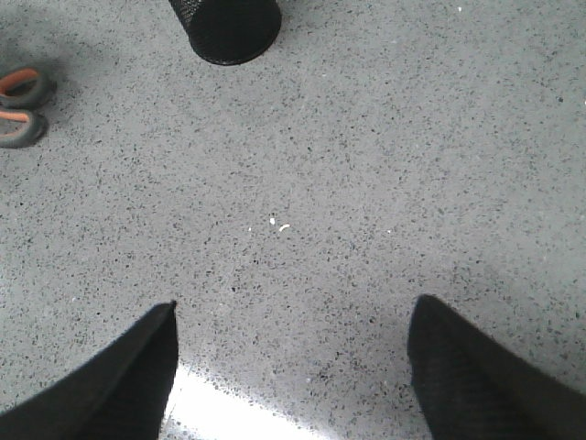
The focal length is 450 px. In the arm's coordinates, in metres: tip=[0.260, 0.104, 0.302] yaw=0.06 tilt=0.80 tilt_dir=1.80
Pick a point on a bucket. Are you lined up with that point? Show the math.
Bucket: at (225, 27)
Going straight down, the gripper lands at: (352, 379)
Error right in the image ~ -0.077 m
Error up in the image ~ 0.267 m
Image right, in the arm's axes = (cos(yaw), sin(yaw)) = (cos(0.06), sin(0.06)) = (0.998, 0.060)
Image up, in the arm's axes = (-sin(yaw), cos(yaw)) = (-0.060, 0.998)
Move = error right * image right + error up * image up = -0.077 * (0.998, 0.060) + 0.267 * (-0.060, 0.998) = (-0.093, 0.262) m
Goal = tip + move = (0.260, 0.104) + (-0.093, 0.262) = (0.167, 0.366) m
Length of the move = sqrt((-0.093)**2 + 0.262**2) = 0.278 m
Lined up (within 0.02 m)? 0.278 >= 0.02, so no
